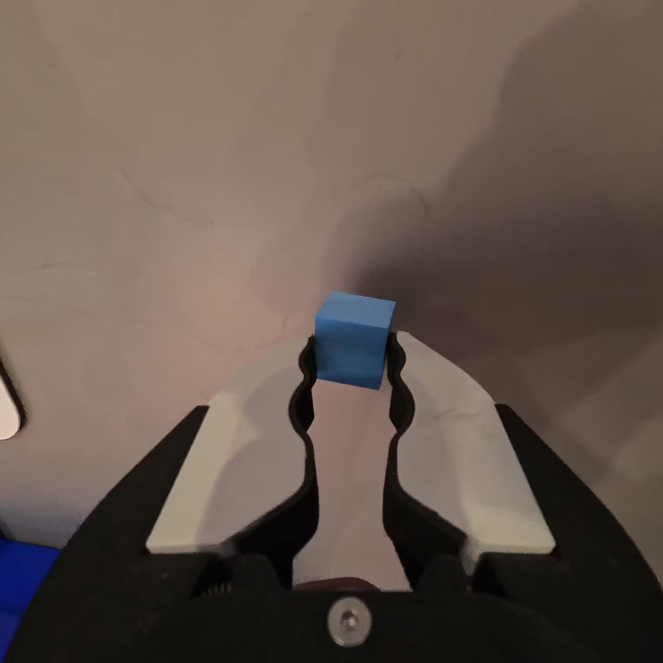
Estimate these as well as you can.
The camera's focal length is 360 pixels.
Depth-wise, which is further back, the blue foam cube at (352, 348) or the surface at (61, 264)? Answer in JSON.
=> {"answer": "surface at (61, 264)"}
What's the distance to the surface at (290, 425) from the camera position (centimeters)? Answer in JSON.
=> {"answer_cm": 8.5}
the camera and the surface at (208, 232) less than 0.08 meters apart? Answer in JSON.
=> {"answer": false}
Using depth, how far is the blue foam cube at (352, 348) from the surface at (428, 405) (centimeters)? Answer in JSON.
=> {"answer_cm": 4.1}
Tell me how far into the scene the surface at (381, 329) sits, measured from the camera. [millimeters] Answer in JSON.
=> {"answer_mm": 119}
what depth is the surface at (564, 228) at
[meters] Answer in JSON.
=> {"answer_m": 0.134}
